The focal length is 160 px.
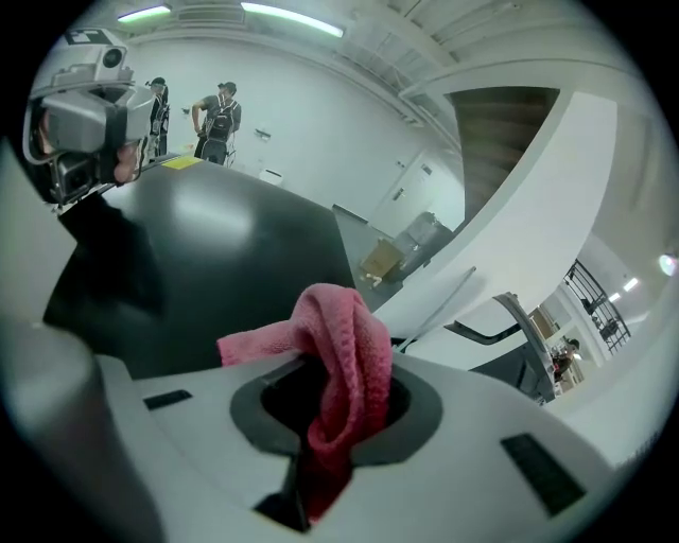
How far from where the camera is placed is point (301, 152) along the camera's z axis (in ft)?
8.44

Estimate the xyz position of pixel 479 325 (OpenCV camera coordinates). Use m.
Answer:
(0.843, 0.339, 0.743)

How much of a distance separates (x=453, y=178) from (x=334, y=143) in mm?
2740

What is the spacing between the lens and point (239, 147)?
7.655 ft

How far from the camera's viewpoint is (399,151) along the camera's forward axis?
262.5 centimetres

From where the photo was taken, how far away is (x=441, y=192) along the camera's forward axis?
3160 millimetres

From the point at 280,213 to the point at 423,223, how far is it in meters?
2.21

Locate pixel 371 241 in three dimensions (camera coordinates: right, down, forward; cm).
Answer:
(68.8, -54.3, 314.5)

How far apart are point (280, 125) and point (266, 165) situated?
2.626 feet

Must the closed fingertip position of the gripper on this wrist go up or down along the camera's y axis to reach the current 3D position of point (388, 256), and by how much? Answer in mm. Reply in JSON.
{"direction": "up", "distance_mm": 209}

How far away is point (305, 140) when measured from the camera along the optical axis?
2.43m

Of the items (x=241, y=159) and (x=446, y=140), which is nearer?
(x=446, y=140)

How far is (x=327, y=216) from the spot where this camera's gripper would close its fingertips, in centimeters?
27.2

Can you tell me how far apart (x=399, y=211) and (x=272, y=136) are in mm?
3096

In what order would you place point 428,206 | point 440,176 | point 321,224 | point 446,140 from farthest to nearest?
point 428,206 > point 440,176 > point 446,140 > point 321,224

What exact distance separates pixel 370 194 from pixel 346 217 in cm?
73.5

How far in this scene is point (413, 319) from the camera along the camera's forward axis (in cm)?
117.2

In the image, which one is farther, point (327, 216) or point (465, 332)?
point (465, 332)

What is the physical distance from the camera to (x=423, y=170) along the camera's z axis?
2.86 metres

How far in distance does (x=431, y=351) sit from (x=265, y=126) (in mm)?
3856

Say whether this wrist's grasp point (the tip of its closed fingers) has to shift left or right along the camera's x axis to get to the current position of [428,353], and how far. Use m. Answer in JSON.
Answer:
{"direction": "right", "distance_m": 0.634}

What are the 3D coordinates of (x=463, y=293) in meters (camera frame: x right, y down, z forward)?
(0.927, 0.185, 1.001)

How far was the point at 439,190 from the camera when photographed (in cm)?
313.5

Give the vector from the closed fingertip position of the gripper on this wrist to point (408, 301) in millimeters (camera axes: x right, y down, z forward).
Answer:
(479, 168, 890)

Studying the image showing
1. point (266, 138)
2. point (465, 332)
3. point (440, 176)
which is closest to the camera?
point (465, 332)

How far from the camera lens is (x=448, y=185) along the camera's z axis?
3.03 meters

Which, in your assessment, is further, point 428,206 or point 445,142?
point 428,206
